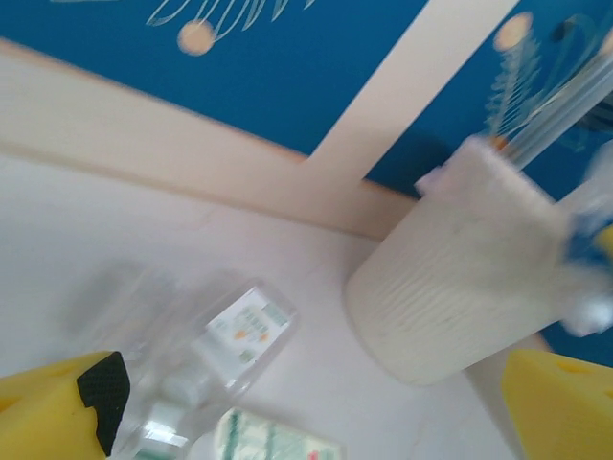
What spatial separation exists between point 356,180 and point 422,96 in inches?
6.89

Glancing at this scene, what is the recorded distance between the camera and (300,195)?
0.65 metres

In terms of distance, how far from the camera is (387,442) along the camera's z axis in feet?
1.52

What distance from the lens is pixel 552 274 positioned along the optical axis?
41.5 centimetres

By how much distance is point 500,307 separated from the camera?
1.497 ft

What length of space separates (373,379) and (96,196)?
1.427 ft

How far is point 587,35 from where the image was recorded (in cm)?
59.3

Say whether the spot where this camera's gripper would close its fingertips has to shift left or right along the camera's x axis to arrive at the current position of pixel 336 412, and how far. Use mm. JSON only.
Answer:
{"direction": "right", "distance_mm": 34}

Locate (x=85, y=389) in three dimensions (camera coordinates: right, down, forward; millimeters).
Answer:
(-47, 34, 79)

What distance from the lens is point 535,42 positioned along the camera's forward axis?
56.8 centimetres

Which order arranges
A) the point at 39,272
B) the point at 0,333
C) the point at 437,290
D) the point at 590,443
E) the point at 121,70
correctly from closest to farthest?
the point at 590,443, the point at 0,333, the point at 39,272, the point at 121,70, the point at 437,290

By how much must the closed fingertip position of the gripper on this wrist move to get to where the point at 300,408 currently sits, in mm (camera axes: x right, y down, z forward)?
(-9, 167, 329)

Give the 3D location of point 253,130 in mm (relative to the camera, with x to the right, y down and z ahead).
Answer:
(-75, -137, 523)

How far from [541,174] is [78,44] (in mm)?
762

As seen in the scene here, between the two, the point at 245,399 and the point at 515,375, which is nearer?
the point at 515,375

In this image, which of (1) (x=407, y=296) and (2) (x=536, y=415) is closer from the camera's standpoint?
(2) (x=536, y=415)

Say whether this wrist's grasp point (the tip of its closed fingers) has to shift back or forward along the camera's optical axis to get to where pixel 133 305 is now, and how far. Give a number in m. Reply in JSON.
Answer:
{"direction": "forward", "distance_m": 0.296}

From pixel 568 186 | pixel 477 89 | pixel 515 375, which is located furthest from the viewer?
pixel 568 186

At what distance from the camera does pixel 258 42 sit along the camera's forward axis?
435mm

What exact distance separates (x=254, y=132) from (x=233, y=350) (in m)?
0.30

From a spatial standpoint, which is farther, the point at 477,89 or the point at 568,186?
the point at 568,186

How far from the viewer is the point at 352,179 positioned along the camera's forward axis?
66.4 cm

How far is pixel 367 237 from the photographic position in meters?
0.81

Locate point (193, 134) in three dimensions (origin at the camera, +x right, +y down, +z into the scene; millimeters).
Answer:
(-149, -125, 496)

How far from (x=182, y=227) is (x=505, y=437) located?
2.001 ft

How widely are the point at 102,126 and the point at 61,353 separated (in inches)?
10.39

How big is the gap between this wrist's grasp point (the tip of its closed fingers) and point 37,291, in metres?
0.35
